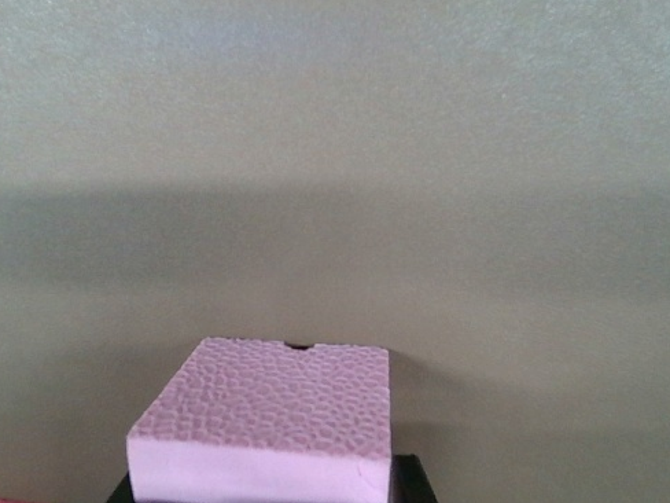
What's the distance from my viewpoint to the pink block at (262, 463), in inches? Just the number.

4.6

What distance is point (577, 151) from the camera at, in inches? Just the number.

5.9

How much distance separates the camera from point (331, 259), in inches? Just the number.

6.4

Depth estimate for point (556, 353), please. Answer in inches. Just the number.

6.4

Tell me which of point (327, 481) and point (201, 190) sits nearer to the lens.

point (327, 481)

